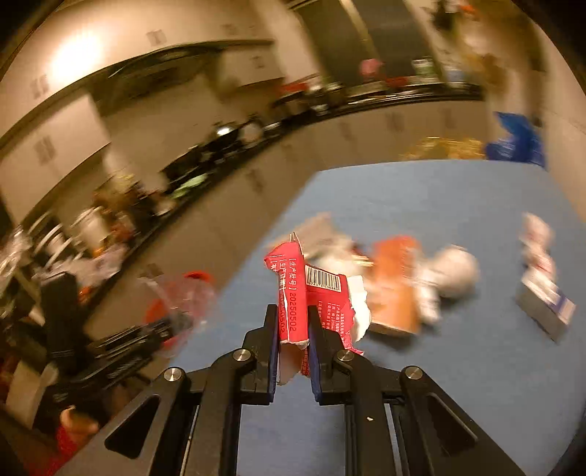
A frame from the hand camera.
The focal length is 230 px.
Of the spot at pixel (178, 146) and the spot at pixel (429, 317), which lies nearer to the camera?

the spot at pixel (429, 317)

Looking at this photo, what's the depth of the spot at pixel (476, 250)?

about 23.7 centimeters

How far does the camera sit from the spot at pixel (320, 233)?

about 35.7 centimeters

